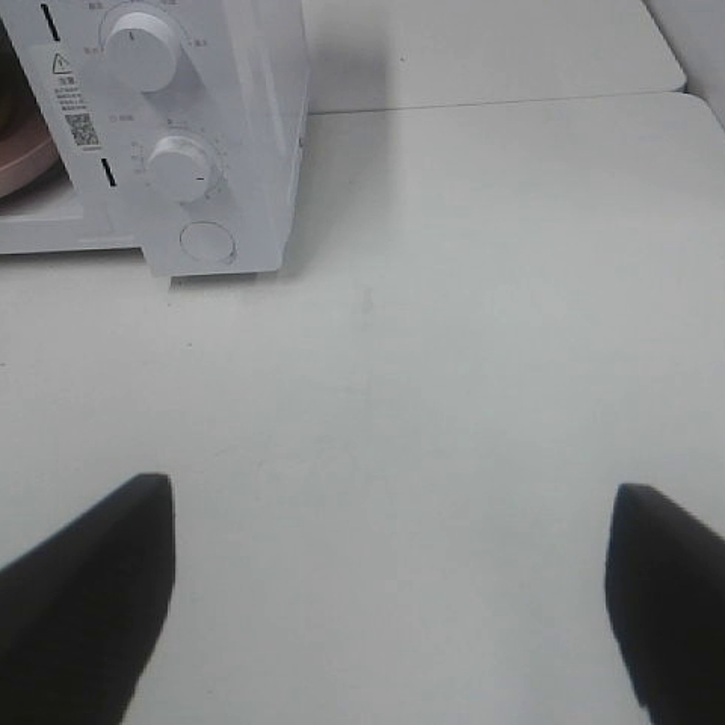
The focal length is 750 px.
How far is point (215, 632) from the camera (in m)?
0.36
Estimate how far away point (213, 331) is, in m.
0.51
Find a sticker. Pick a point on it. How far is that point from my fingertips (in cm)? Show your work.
Where the fingertips would meet: at (400, 531), depth ≈ 12.0 cm
Sticker: at (53, 61), depth ≈ 41.0 cm
Ahead = object depth - fingertip depth = 41.0 - 12.0 = 29.0 cm
Right of the fingertips ≈ -18.6 cm
Down from the fingertips ≈ -17.9 cm
Distance = sqrt(ahead^2 + right^2 + down^2) = sqrt(29.0^2 + (-18.6)^2 + (-17.9)^2) = 38.8 cm
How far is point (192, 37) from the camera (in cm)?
40.1
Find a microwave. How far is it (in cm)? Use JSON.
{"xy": [153, 135], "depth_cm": 44.1}
